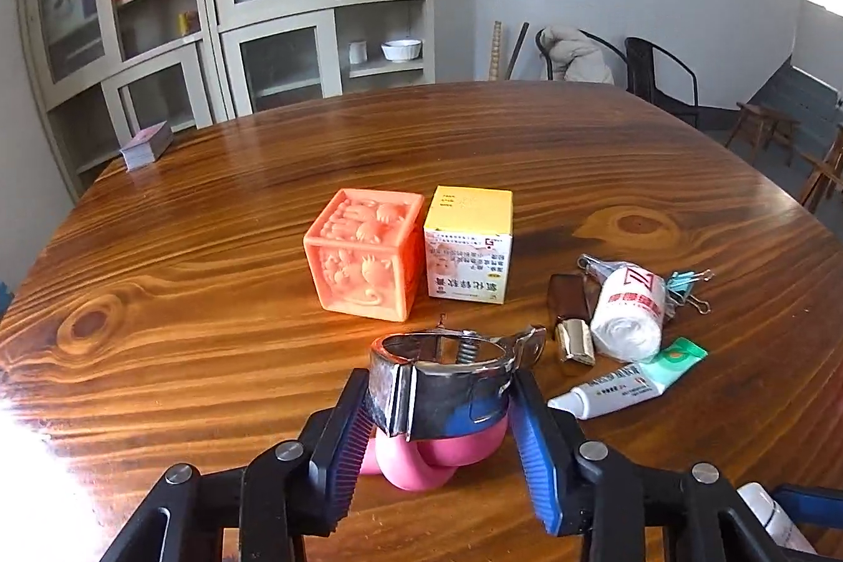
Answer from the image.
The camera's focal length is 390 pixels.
Give the pixel coordinates of the card deck. Answer in JSON. -> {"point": [146, 145]}
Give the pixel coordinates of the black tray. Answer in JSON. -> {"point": null}
Where in the image do you see a steel spring clamp, and how far from the camera (in inches)? Answer in JSON. -> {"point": [442, 388], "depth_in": 3.8}
Could a parallel gripper set to 0.9 inches close around the yellow carton? Answer in JSON. -> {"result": false}
